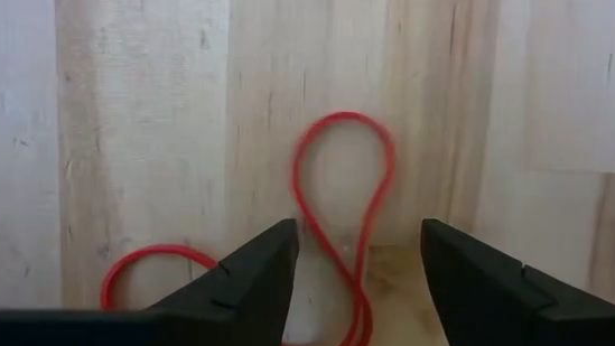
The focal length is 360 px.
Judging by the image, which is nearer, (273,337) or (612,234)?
(273,337)

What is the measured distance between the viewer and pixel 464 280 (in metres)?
0.079

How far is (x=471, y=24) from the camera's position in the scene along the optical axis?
9.8 cm

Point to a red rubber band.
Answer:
(341,227)

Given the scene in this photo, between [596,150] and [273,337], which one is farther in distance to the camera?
[596,150]

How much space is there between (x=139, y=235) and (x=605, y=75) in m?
0.142

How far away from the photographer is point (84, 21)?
0.095m

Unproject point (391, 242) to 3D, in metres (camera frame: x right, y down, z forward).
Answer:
(0.025, 0.020, 0.106)

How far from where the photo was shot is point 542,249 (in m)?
0.108

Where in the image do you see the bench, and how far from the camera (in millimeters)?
[146, 132], 100 millimeters

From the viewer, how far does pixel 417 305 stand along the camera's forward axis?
0.357 feet

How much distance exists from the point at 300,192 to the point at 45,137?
0.069 meters

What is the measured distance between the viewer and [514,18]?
0.098m

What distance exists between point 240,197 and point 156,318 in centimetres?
6.8

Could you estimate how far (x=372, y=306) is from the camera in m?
0.109

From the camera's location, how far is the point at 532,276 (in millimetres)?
68

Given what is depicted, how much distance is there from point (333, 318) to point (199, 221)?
0.159 feet

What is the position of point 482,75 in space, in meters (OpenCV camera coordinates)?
(0.050, -0.028, 0.100)
